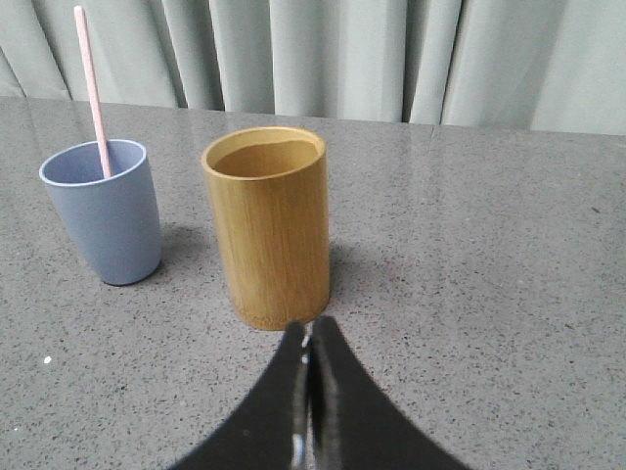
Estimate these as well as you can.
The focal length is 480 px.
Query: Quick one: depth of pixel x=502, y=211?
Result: 477 millimeters
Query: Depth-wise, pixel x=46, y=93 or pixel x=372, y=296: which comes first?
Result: pixel x=372, y=296
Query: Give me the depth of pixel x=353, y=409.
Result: 74 millimeters
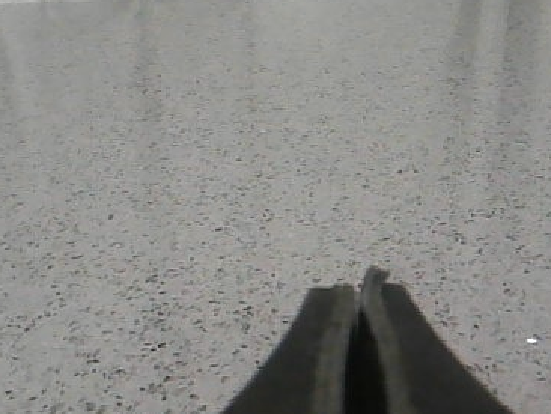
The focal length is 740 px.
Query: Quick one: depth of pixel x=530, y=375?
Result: 213 millimeters
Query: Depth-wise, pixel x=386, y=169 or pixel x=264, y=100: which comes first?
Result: pixel x=386, y=169
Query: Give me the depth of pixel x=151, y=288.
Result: 270 millimeters
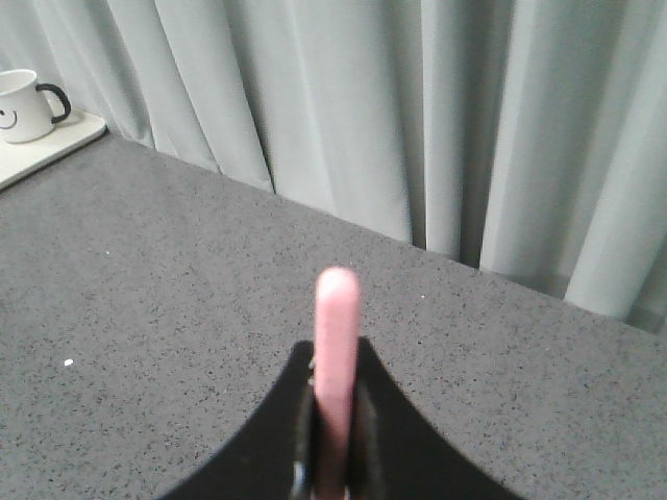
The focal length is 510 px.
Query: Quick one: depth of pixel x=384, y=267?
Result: 539 millimeters
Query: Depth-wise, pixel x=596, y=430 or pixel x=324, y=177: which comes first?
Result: pixel x=596, y=430
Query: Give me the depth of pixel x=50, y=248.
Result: 613 millimeters
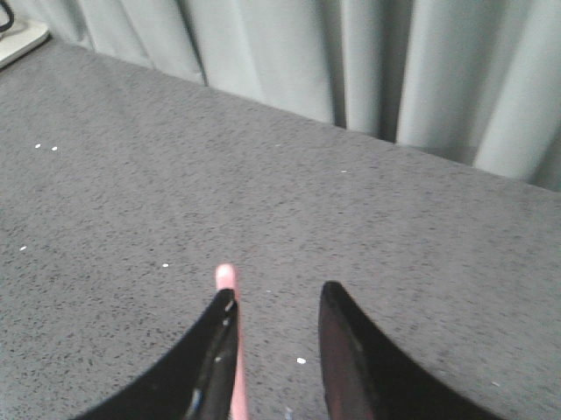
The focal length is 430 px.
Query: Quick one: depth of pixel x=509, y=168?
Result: 423 millimeters
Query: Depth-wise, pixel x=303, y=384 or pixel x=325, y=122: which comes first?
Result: pixel x=303, y=384
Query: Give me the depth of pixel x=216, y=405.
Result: 76 millimeters
